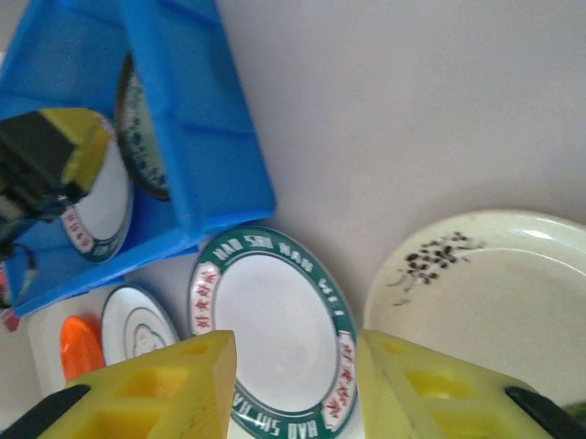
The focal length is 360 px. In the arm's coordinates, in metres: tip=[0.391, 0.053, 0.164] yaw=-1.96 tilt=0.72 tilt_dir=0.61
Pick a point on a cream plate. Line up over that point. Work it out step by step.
Cream plate: pixel (494, 293)
Spot straight below the gripper: (442, 259)
Offset right in the picture ≈ 0.027 m
Offset up in the picture ≈ -0.017 m
Picture right, in the arm's axes = (cos(yaw), sin(yaw)) = (cos(-1.96), sin(-1.96)) = (-0.379, -0.925)
Picture up, in the arm's axes = (-sin(yaw), cos(yaw)) = (0.925, -0.379)
Move = offset right · picture right + offset up · picture up = 0.027 · (-0.379, -0.925) + (-0.017) · (0.925, -0.379) = (-0.026, -0.019) m
New position = tip + move = (0.391, 0.053) + (-0.026, -0.019) = (0.365, 0.034) m
Distance to move = √((-0.026)² + (-0.019)²) = 0.032 m
Lined up before moving (within 0.02 m)? 0.032 ≥ 0.02, so no
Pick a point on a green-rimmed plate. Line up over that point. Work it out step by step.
Green-rimmed plate: pixel (270, 330)
Spot straight below the gripper: (442, 259)
Offset right in the picture ≈ -0.135 m
Offset up in the picture ≈ -0.079 m
Picture right, in the arm's axes = (cos(yaw), sin(yaw)) = (cos(-1.96), sin(-1.96)) = (-0.379, -0.925)
Picture up, in the arm's axes = (-sin(yaw), cos(yaw)) = (0.925, -0.379)
Move = offset right · picture right + offset up · picture up = -0.135 · (-0.379, -0.925) + (-0.079) · (0.925, -0.379) = (-0.022, 0.155) m
New position = tip + move = (0.391, 0.053) + (-0.022, 0.155) = (0.369, 0.208) m
Distance to move = √((-0.022)² + 0.155²) = 0.157 m
Lined up before moving (within 0.02 m)? 0.157 ≥ 0.02, so no
